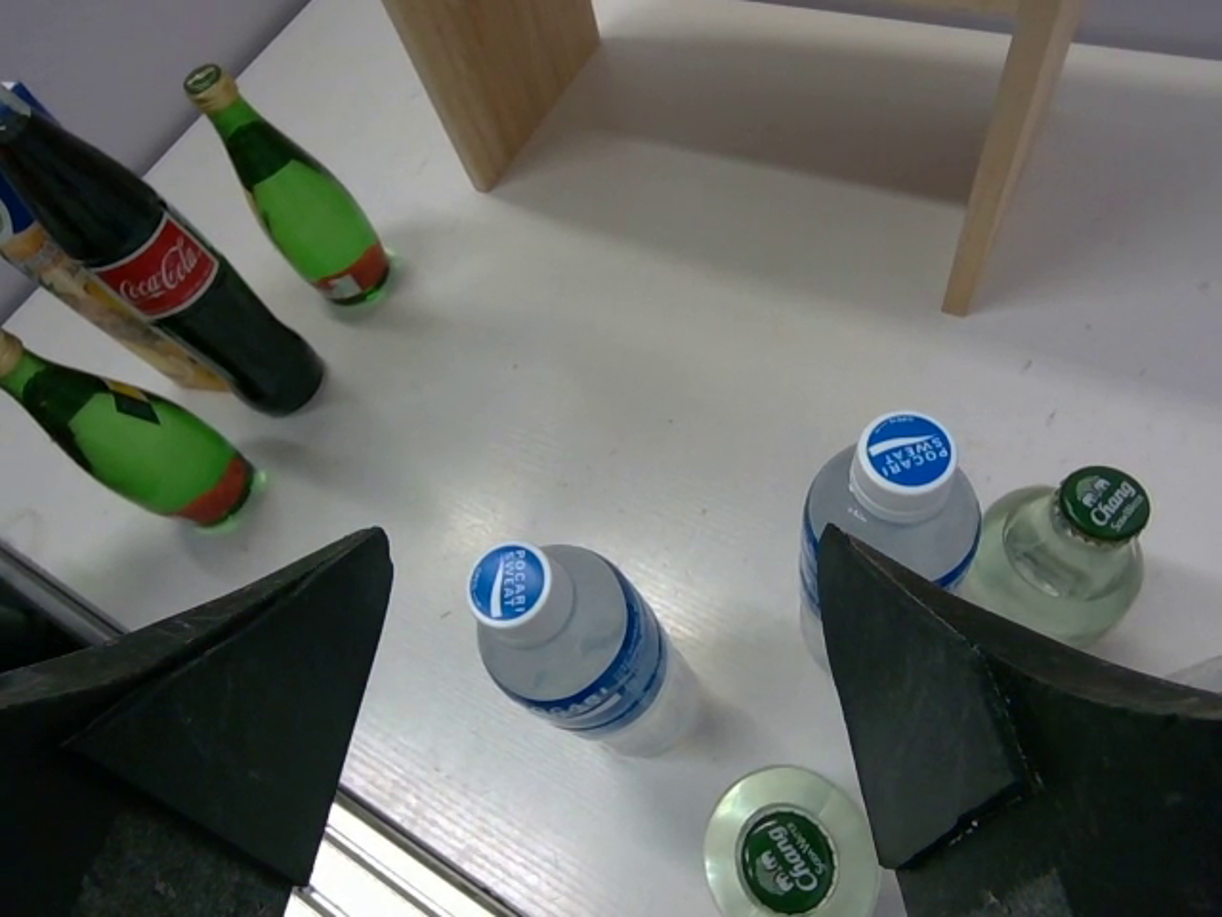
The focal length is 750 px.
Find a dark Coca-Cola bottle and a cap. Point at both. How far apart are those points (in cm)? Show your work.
Dark Coca-Cola bottle: pixel (96, 209), depth ≈ 39.8 cm
Cap: pixel (905, 459), depth ≈ 22.6 cm
Offset across the image ≈ 39.1 cm
Depth offset = 39.8 − 22.6 = 17.2 cm
Total distance = √(offset across the image² + depth offset²) = √(39.1² + 17.2²) = 42.7 cm
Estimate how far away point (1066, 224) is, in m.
0.496
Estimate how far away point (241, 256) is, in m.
0.657
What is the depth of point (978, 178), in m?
0.390
